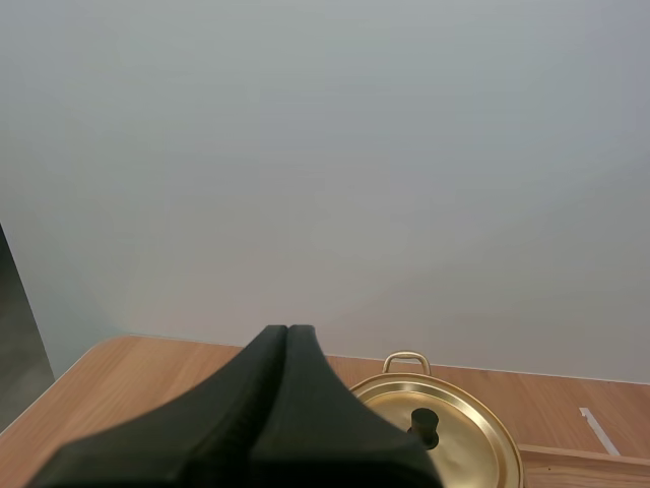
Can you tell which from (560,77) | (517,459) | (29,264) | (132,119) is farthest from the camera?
(29,264)

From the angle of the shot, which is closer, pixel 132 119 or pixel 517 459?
pixel 517 459

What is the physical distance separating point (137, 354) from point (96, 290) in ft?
0.36

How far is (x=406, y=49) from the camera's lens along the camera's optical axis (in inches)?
15.67

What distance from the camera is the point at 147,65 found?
427 millimetres

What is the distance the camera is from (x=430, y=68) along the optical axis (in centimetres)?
40.4

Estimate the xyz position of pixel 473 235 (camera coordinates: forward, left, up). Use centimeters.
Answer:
(47.6, -17.1, 0.9)

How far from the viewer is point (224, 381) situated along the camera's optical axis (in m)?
0.08

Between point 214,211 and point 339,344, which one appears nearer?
point 214,211

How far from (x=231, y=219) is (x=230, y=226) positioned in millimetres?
10

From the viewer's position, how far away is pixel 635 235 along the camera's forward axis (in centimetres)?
46.0

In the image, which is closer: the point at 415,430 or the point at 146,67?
the point at 415,430

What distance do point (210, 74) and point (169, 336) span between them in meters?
0.37

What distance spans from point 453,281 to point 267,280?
0.24 meters

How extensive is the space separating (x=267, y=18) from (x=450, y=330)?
1.436 feet

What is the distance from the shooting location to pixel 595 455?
405mm

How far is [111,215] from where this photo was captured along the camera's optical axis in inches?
20.01

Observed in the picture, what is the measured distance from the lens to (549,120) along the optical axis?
1.361ft

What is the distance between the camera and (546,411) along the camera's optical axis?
19.40 inches

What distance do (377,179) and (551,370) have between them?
37.3 cm

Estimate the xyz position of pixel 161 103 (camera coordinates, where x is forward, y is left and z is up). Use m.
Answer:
(0.442, 0.192, 0.158)

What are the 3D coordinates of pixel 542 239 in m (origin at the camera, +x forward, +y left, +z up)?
(0.471, -0.252, 0.004)

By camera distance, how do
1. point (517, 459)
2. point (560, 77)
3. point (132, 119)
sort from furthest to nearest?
point (132, 119) > point (560, 77) > point (517, 459)
